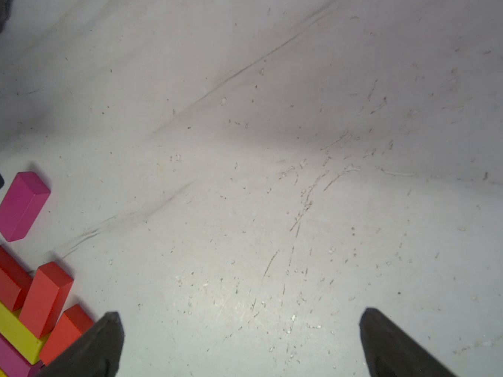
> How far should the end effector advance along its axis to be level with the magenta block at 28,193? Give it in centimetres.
13.5 cm ahead.
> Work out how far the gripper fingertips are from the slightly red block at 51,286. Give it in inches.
Around 8.6 in to the slightly red block at 51,286.
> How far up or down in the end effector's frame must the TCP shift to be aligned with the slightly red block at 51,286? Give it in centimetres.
The up/down offset of the slightly red block at 51,286 from the tool axis, in the gripper's frame, is 9.2 cm down.
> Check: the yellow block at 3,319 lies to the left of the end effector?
Yes
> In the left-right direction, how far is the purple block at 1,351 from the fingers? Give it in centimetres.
24.0 cm left, roughly.
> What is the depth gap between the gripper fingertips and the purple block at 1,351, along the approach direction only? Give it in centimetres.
It's 9.0 cm.
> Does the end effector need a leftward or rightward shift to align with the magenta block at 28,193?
Left, as far as I can tell.
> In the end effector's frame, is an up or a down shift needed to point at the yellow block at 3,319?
To aim directly at the yellow block at 3,319, the end effector must shift, in its own frame, down.
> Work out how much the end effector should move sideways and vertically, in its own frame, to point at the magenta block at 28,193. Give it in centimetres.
The alignment correction needed for the magenta block at 28,193 in the gripper frame is 19.3 cm left and 2.3 cm down.
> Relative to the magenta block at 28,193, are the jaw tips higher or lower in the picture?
In the picture, the jaw tips appear lower than the magenta block at 28,193.
